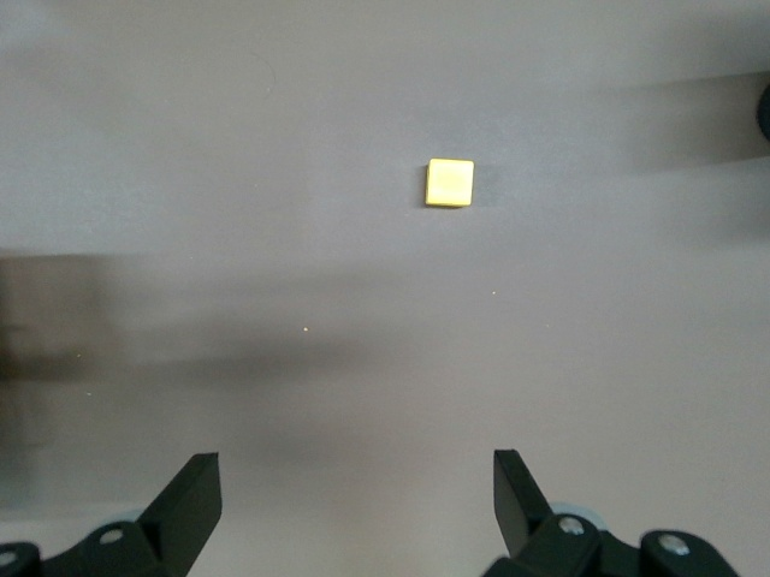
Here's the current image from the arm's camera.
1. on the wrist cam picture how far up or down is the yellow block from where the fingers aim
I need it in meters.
Up: 0.138 meters.
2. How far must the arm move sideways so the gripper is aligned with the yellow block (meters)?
Right: 0.085 meters.
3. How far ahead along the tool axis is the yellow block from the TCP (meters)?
About 0.386 meters.
